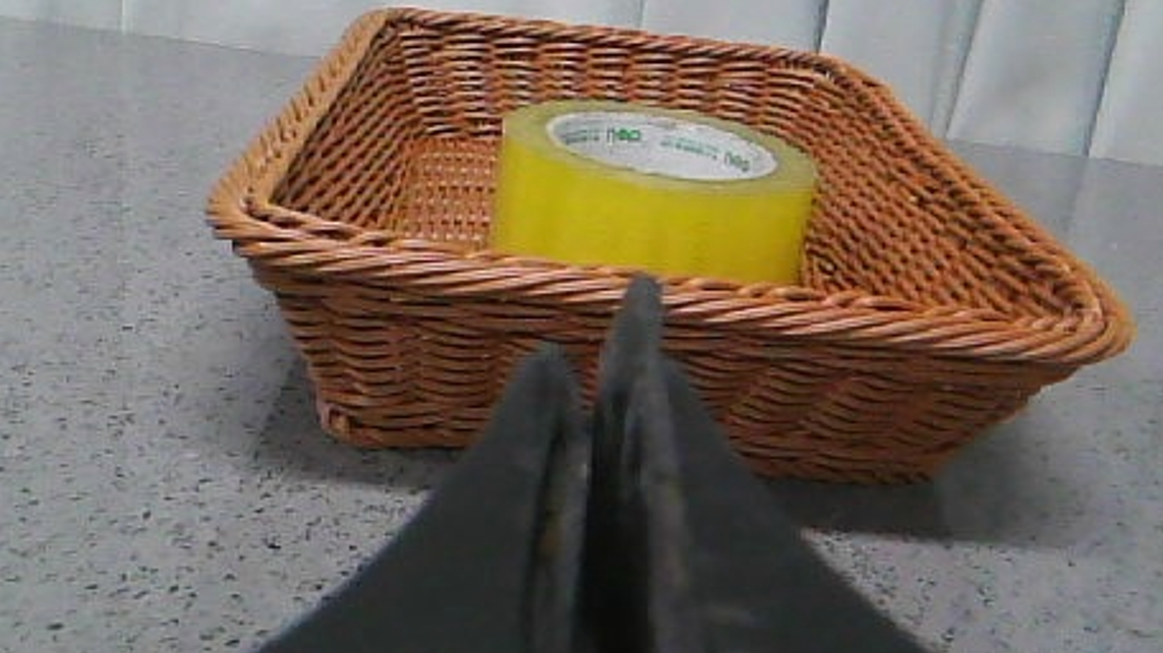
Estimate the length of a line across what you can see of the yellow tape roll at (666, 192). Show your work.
Physical size ≈ 10.5 cm
Edge pixels: (497, 172), (809, 208)
Apparent size = √((809 - 497)² + (208 - 172)²) = 314 px
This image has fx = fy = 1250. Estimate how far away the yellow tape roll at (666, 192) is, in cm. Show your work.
Depth = focal length · physical size / apparent size = 1250 · 10.5 / 314 = 41.8 cm
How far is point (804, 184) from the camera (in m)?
0.42
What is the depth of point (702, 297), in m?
0.30
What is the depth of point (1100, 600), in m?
0.32
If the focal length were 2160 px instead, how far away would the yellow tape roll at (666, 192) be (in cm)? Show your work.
Depth = focal length · physical size / apparent size = 2160 · 10.5 / 314 = 72.2 cm
